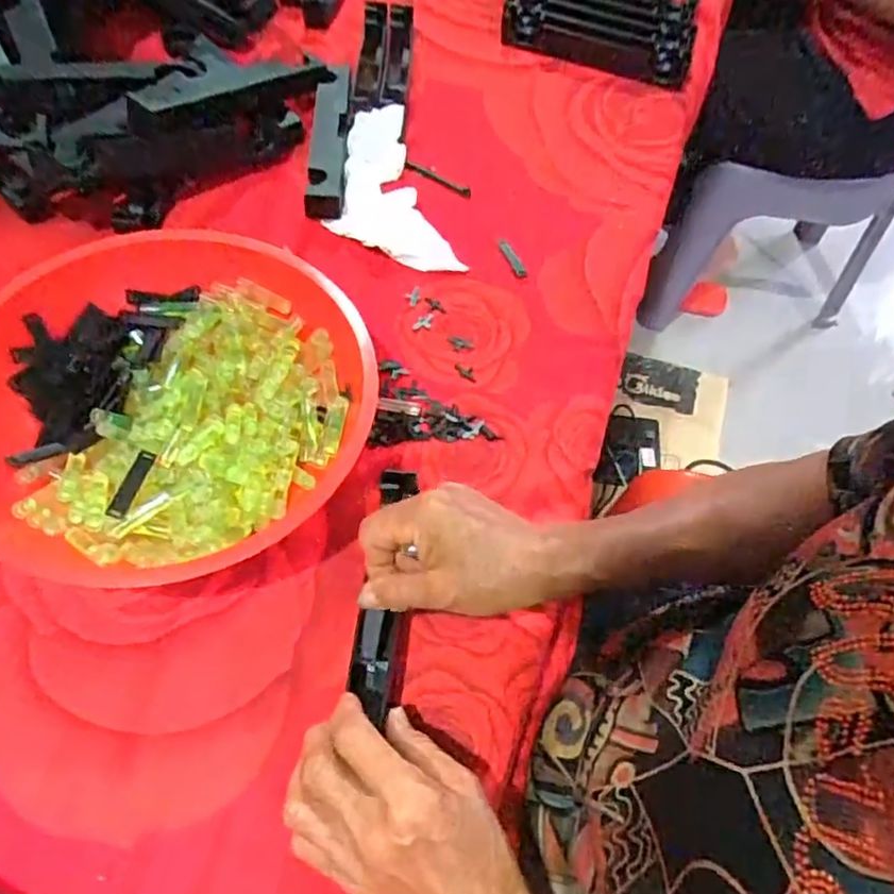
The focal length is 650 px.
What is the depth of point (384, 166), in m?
0.529
